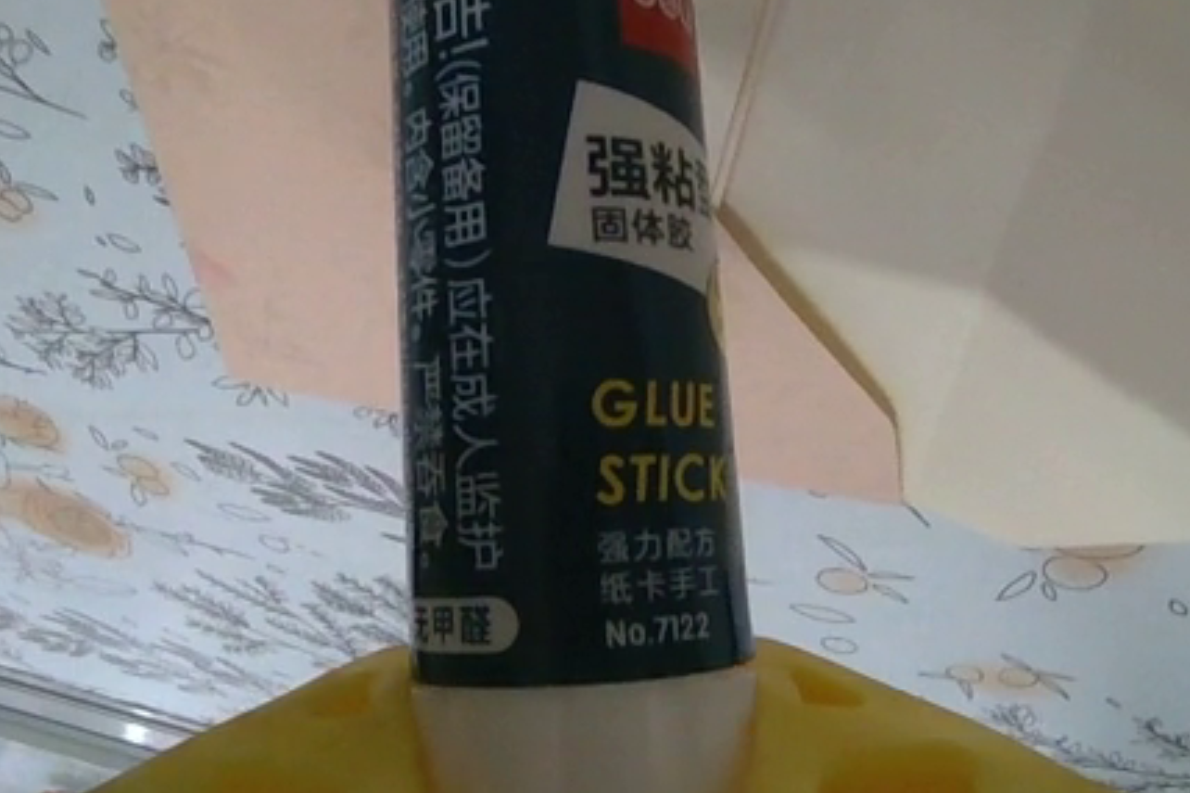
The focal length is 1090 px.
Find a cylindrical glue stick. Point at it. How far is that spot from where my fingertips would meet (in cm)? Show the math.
Where the fingertips would meet: pixel (577, 702), depth ≈ 9.3 cm
Cylindrical glue stick: pixel (585, 644), depth ≈ 7.3 cm
Ahead = object depth - fingertip depth = 7.3 - 9.3 = -2.0 cm
Right of the fingertips ≈ 0.0 cm
Down from the fingertips ≈ -1.2 cm
Total distance = sqrt(ahead^2 + right^2 + down^2) = sqrt((-2.0)^2 + 0.0^2 + (-1.2)^2) = 2.3 cm
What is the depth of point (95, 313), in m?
0.185
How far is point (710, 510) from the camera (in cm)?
7.9
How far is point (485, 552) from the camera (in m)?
0.076
